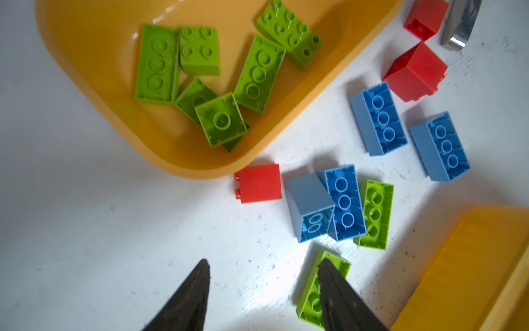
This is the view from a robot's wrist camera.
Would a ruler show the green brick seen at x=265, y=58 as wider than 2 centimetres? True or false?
true
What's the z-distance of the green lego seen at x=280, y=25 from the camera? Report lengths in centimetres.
approximately 17.8 centimetres
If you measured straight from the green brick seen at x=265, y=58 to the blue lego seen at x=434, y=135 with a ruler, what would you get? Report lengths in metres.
approximately 0.192 metres
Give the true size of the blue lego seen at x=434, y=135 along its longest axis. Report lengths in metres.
approximately 0.067 metres
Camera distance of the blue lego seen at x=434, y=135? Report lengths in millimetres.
approximately 196 millimetres
